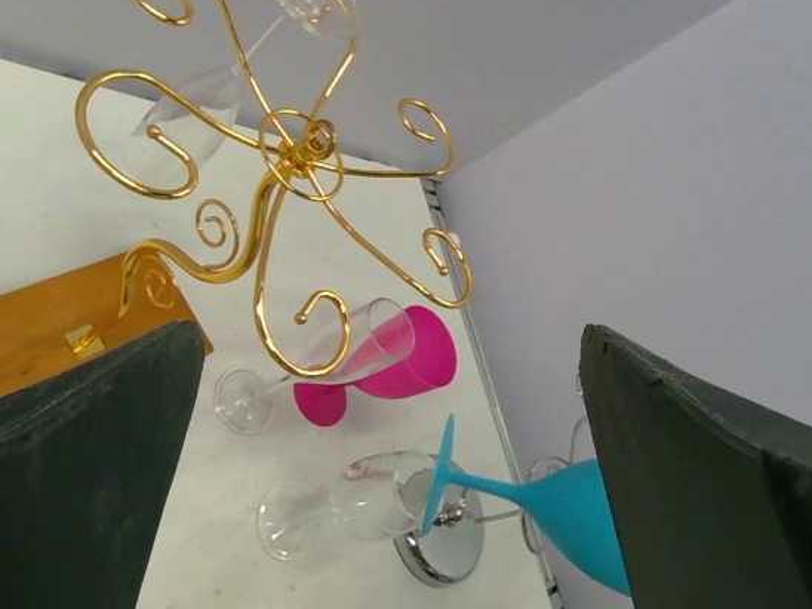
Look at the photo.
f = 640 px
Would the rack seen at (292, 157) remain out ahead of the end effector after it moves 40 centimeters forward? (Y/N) N
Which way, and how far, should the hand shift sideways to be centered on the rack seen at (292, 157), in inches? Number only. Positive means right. -2.5
